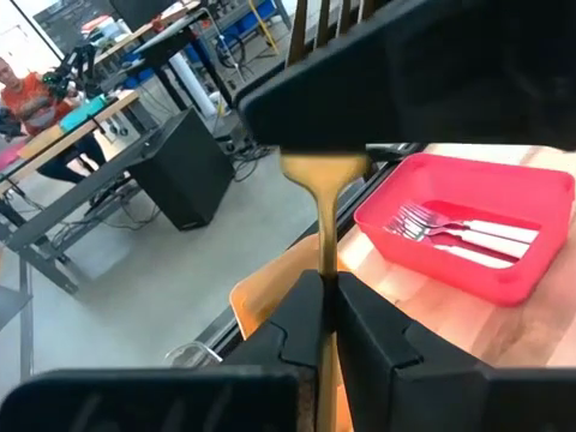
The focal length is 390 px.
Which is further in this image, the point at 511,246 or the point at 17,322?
the point at 17,322

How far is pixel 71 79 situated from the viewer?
276.9 centimetres

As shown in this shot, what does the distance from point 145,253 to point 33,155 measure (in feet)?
2.969

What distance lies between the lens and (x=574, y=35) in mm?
80

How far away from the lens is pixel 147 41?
3261 mm

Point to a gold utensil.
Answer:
(324,228)

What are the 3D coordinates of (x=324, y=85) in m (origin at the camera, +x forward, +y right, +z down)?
(0.088, 0.008, -0.029)

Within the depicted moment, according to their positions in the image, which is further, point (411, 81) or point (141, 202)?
point (141, 202)

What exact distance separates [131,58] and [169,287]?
212.8cm

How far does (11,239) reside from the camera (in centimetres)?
238.2

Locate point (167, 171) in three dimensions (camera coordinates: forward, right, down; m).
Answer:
(2.265, -0.700, -0.261)

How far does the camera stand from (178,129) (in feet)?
7.939

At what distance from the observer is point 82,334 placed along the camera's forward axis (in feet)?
7.396

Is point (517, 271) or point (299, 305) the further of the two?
point (517, 271)

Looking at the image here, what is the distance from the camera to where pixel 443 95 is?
91 mm

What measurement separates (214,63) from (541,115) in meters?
3.679

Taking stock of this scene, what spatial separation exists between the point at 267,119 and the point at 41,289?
135.27 inches

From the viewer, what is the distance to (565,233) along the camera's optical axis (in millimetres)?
356
